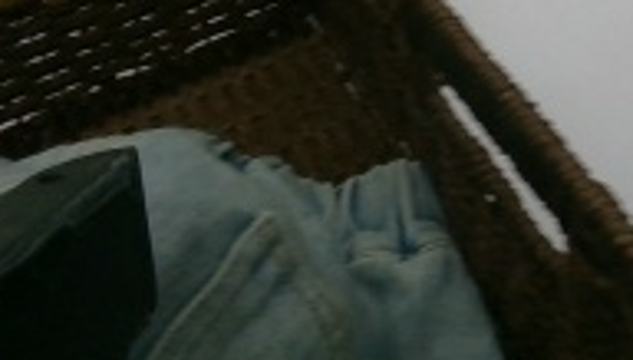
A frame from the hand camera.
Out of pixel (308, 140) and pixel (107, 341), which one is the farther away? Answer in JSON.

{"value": "pixel (308, 140)"}

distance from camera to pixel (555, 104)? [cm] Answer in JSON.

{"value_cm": 31.6}

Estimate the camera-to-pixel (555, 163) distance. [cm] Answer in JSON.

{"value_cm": 15.7}

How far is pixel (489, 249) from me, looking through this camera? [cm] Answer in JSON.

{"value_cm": 23.0}

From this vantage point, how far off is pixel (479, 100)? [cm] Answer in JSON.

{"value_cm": 18.4}

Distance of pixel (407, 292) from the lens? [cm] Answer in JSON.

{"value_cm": 24.5}

